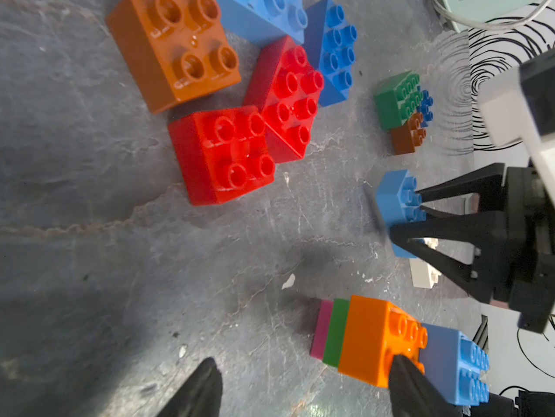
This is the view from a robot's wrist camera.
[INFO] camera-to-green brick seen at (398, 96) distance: 10.0 in
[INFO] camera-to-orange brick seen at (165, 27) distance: 3.6 in
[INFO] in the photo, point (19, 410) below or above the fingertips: below
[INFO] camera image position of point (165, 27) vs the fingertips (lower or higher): higher
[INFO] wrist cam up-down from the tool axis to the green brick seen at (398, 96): 1.9 in up
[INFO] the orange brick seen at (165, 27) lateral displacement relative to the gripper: 1.7 in to the left
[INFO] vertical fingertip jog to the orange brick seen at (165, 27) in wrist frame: 3.6 in up
